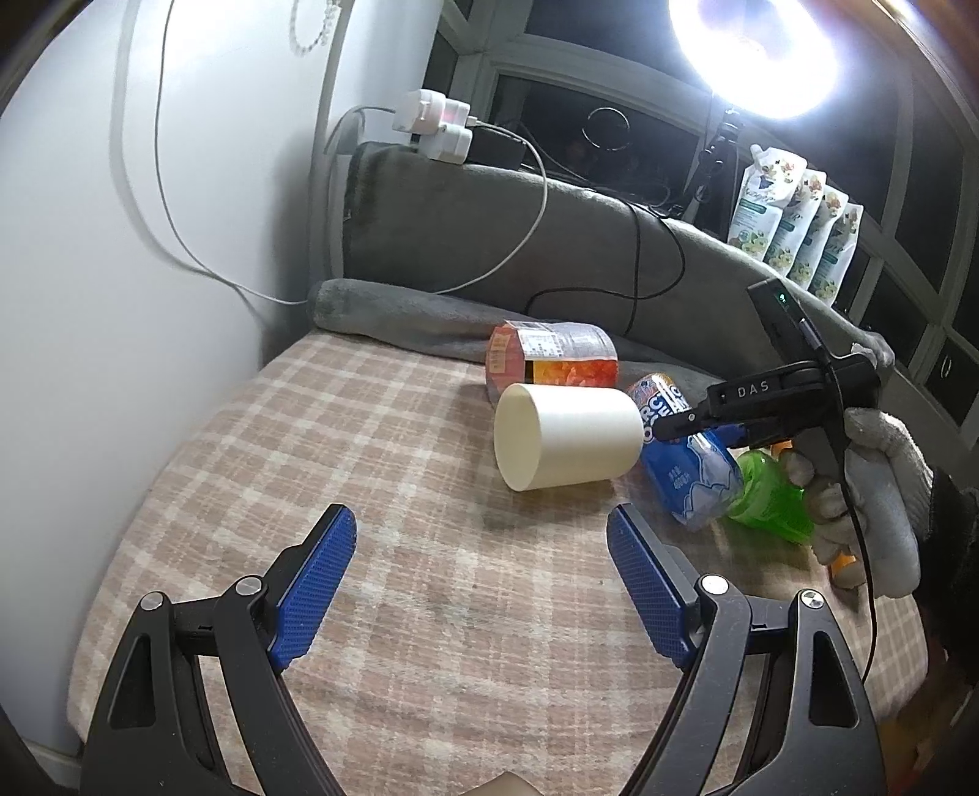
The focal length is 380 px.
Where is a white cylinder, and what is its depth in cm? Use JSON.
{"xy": [552, 435], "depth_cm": 22.7}
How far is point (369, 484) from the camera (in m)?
0.242
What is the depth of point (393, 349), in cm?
38.4
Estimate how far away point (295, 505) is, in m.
0.214
